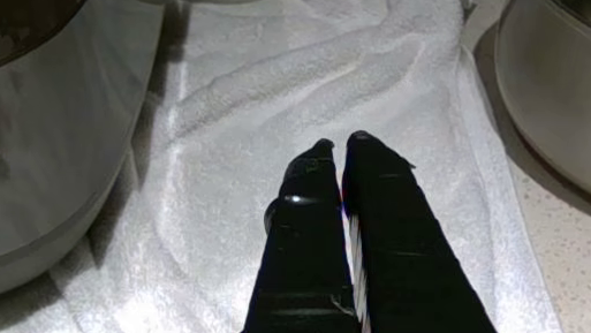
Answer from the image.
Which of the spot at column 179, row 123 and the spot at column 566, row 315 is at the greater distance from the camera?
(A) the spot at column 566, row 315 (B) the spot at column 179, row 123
B

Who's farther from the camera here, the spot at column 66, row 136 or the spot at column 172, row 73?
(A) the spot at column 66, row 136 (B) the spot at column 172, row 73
B

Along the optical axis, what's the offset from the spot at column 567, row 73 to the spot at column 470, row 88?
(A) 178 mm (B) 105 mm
B

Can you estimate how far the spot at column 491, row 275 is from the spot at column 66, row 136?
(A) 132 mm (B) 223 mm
B

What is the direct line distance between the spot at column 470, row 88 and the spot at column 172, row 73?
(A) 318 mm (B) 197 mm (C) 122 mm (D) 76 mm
B

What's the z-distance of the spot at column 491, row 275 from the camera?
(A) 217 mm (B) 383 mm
B

